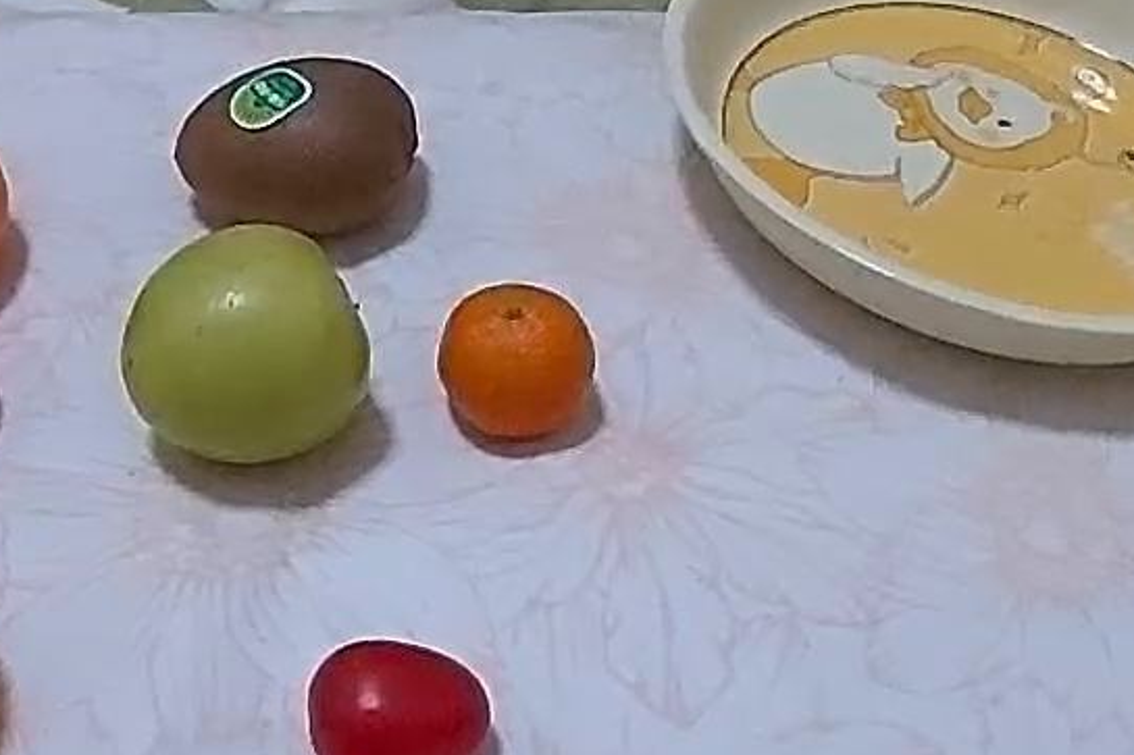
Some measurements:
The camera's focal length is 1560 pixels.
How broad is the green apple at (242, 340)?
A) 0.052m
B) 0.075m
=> A
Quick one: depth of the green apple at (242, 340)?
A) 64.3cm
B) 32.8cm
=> B
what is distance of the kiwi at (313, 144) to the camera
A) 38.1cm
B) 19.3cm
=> A
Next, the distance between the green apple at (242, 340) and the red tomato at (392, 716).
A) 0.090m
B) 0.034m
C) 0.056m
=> A
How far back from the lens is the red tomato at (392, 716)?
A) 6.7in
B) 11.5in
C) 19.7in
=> B
